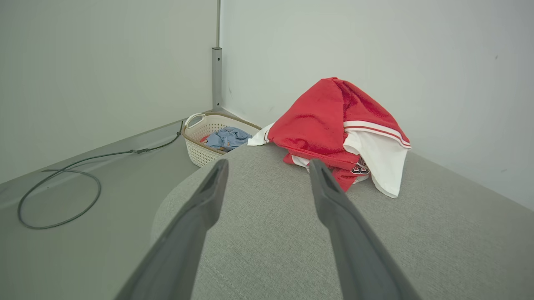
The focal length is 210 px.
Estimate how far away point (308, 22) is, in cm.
65.2
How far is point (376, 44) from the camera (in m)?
0.568
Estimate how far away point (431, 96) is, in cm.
53.4
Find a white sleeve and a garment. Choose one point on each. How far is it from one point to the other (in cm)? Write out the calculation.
White sleeve: pixel (382, 153), depth ≈ 32.5 cm
Garment: pixel (336, 128), depth ≈ 30.3 cm
Gap across the image ≈ 9.1 cm
Depth gap = 32.5 − 30.3 = 2.2 cm
Distance = √(gap across the image² + depth gap²) = √(9.1² + 2.2²) = 9.4 cm
